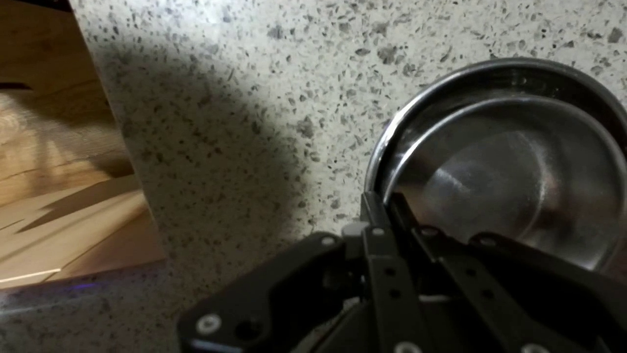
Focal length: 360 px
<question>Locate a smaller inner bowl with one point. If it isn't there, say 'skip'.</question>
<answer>(494,177)</answer>
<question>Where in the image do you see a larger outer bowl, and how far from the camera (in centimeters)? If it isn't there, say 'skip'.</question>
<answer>(514,64), 16 cm</answer>
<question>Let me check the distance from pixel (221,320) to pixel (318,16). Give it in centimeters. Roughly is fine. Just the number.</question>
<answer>16</answer>
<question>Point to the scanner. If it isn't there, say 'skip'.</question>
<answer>skip</answer>
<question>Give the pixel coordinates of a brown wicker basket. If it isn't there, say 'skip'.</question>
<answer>skip</answer>
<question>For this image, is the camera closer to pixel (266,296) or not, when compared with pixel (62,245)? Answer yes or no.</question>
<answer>Yes.</answer>
